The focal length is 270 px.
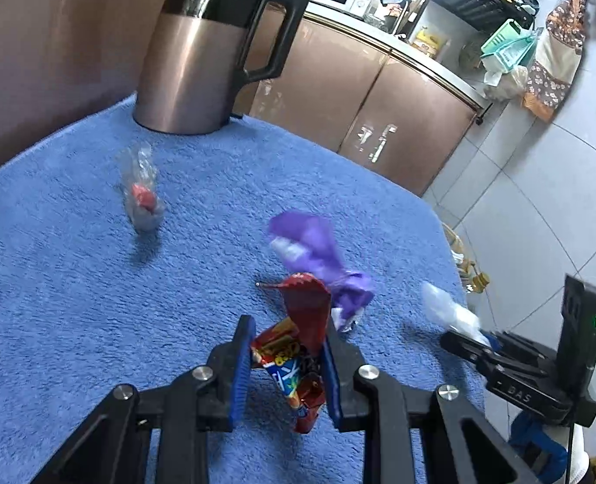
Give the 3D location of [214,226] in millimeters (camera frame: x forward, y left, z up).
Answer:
(230, 74, 14)

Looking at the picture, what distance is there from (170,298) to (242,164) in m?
0.20

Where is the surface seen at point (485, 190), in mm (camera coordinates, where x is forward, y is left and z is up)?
(891, -770, 218)

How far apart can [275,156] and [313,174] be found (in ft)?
0.20

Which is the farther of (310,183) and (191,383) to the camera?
(310,183)

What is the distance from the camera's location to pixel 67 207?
0.569 ft

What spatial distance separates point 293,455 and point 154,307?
132 millimetres

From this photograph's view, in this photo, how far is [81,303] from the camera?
134mm

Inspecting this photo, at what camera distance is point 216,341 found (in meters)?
0.16

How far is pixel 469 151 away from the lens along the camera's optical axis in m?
0.87

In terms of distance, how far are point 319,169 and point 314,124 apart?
832mm

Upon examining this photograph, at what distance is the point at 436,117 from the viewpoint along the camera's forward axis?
0.93 meters

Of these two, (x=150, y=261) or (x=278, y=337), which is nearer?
(x=278, y=337)

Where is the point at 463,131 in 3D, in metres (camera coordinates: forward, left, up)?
(0.927, -0.717, 0.480)

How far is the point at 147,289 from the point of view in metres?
0.16

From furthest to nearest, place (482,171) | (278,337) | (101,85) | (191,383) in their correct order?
1. (482,171)
2. (101,85)
3. (278,337)
4. (191,383)

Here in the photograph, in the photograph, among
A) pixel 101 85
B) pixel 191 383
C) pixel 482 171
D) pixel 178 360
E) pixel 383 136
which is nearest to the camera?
pixel 191 383

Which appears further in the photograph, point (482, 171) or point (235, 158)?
point (482, 171)

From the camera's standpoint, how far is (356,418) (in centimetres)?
6.1

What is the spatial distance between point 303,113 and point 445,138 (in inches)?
25.10

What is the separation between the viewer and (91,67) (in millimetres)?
261

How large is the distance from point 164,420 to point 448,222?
1210 millimetres

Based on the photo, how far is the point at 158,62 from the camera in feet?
0.83
